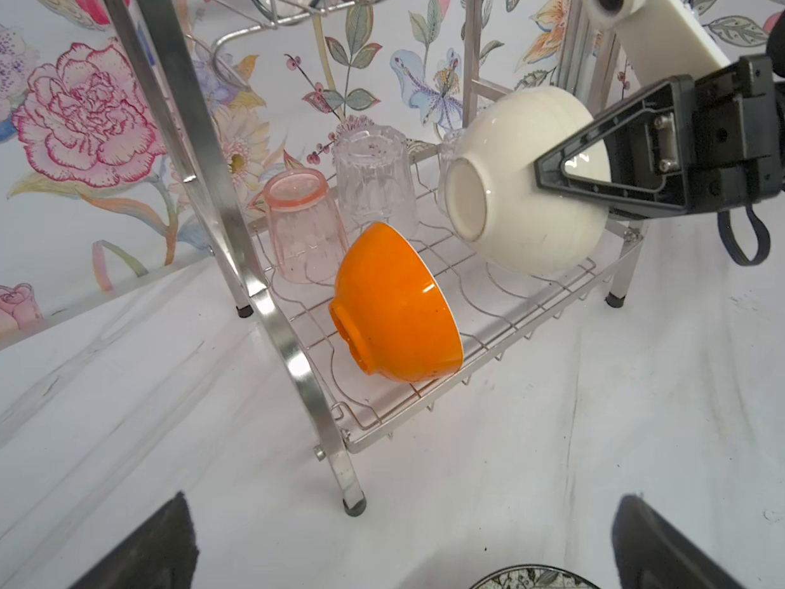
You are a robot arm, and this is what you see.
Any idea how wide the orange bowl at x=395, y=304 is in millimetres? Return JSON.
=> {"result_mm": 69}
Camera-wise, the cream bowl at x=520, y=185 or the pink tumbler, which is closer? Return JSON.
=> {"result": "cream bowl"}
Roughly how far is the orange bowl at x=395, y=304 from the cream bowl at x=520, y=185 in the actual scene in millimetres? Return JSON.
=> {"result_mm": 96}
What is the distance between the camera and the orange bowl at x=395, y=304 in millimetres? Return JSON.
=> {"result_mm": 259}
